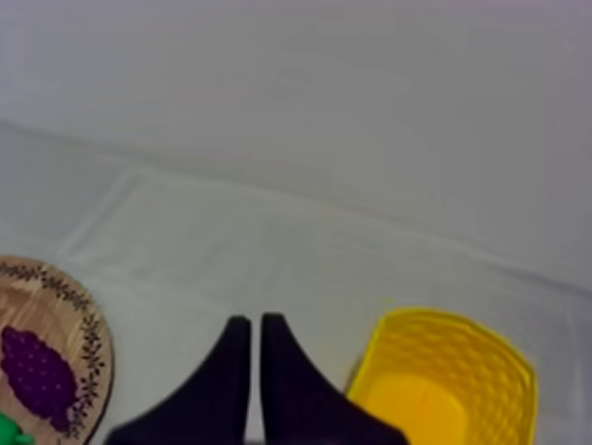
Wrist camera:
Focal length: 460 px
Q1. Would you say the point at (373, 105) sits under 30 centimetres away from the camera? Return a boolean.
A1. False

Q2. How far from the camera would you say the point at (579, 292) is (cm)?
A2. 59.6 centimetres.

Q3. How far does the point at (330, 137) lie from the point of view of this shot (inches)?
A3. 22.7 inches.

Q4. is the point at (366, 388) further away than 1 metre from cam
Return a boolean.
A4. False

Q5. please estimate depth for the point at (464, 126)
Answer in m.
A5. 0.521 metres.

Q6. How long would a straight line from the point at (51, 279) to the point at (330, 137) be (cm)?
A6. 38.1 centimetres.

